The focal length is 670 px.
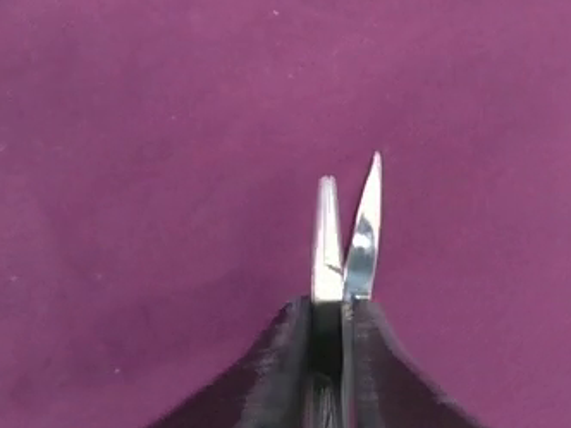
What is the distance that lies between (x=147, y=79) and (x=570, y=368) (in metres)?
0.169

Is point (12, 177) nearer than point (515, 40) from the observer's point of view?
Yes

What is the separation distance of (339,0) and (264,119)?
3.7cm

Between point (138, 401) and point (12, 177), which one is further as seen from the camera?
point (138, 401)

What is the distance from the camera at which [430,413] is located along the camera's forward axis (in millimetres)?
84

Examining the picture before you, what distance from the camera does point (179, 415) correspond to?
8.9cm

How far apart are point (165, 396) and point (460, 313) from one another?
0.300 feet

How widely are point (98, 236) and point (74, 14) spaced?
0.054 metres

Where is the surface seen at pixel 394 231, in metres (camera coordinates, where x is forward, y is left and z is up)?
(0.196, -0.032, -0.005)

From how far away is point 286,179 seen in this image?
184mm

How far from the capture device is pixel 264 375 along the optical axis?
0.102 metres

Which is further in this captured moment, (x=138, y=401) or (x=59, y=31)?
(x=138, y=401)

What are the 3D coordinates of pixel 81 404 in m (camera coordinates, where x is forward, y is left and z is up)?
(0.186, 0.053, -0.051)

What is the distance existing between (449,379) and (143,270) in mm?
103

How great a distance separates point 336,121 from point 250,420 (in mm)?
111

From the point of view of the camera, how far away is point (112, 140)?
0.171 metres

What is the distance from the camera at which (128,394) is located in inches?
7.42

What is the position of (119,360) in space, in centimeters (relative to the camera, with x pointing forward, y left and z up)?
(18.6, 4.4, -3.9)

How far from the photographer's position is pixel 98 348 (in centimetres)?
18.3

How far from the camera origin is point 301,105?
180mm

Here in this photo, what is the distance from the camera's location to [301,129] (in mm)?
181
